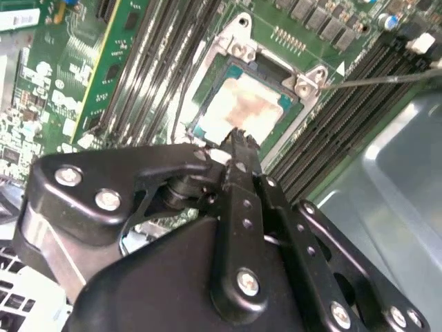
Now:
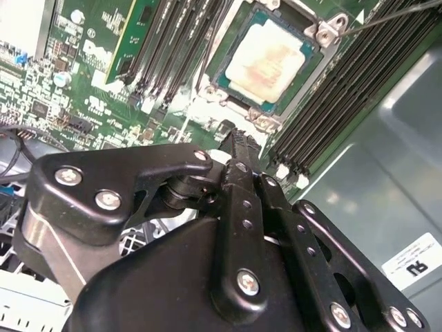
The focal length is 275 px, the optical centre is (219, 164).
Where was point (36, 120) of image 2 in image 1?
[8, 166]
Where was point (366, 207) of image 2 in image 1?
hidden
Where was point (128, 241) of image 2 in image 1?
hidden
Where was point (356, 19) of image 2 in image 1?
[336, 70]
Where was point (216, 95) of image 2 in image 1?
hidden
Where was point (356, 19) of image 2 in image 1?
[336, 71]
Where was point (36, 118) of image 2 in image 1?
[8, 164]
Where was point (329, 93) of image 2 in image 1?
[311, 142]
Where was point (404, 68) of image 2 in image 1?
[388, 118]
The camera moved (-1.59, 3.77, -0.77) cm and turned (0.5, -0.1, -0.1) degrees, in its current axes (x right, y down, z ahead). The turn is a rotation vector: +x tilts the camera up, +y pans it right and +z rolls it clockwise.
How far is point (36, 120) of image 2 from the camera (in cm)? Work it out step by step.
Same point in image 1: (8, 166)
Lens distortion: small
Corrected for the turn = (8, 166) rotated by (-0.5, 0.1, 0.1) degrees = (9, 168)
Shift in y = 168 - 120 = 48 px
Pixels from centre = 168 - 164 = 4 px
Depth = (focal length * move down - pixels from centre * move ahead) / shift = (275 * 3.77 - 4 * (-0.77)) / 48 = (1036.75 - (-3.08)) / 48 = 1039.83 / 48 = 21.7 cm
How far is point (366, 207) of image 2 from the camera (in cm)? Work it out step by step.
Same point in image 1: hidden, so can't triangulate
Estimated depth: about 17.6 cm
